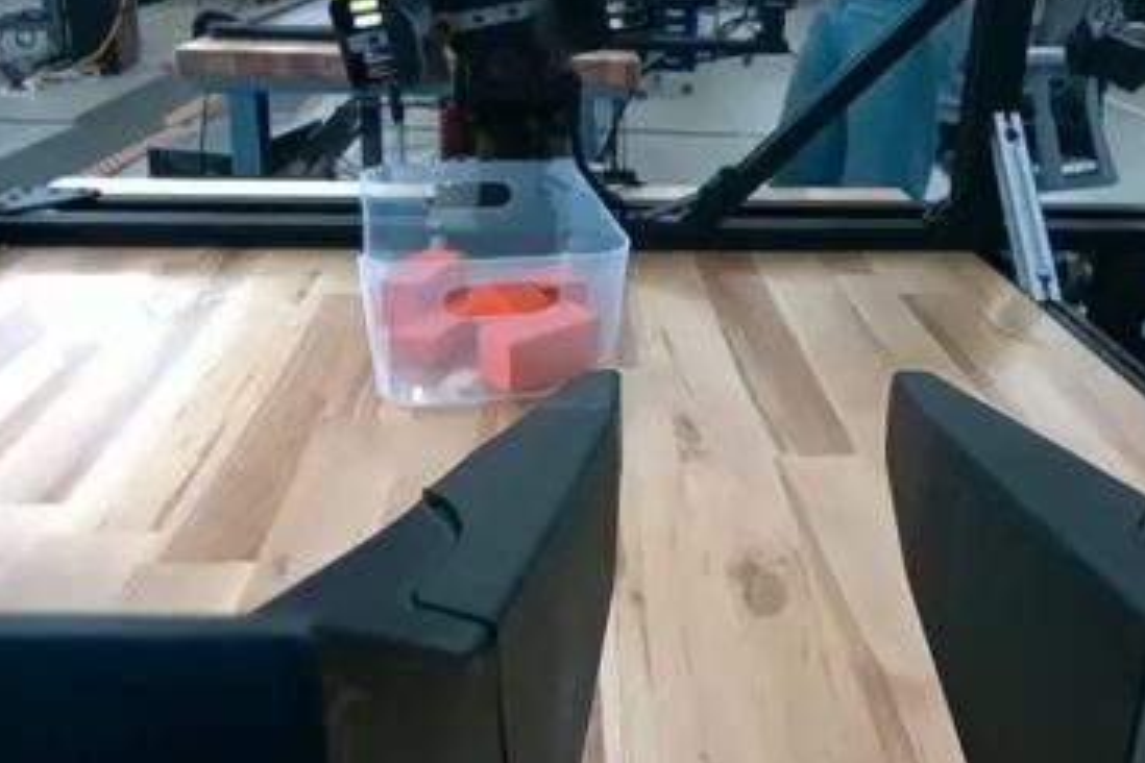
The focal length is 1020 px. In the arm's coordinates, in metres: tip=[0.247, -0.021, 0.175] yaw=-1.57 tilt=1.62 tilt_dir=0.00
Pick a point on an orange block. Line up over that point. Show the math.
Orange block: pixel (536, 348)
Spot straight below the gripper: below the image
Error right in the image ≈ -0.082 m
Error up in the image ≈ 0.401 m
Image right, in the arm's axes = (cos(yaw), sin(yaw)) = (cos(-1.57), sin(-1.57)) = (0.001, -1.000)
Image up, in the arm's axes = (-sin(yaw), cos(yaw)) = (1.000, 0.001)
Move = error right × image right + error up × image up = -0.082 × (0.001, -1.000) + 0.401 × (1.000, 0.001) = (0.401, 0.082) m
Target = tip + move = (0.247, -0.021) + (0.401, 0.082) = (0.648, 0.061) m
Distance to move = √(0.401² + 0.082²) = 0.409 m
Lined up already (within 0.02 m)? 0.409 ≥ 0.02, so no
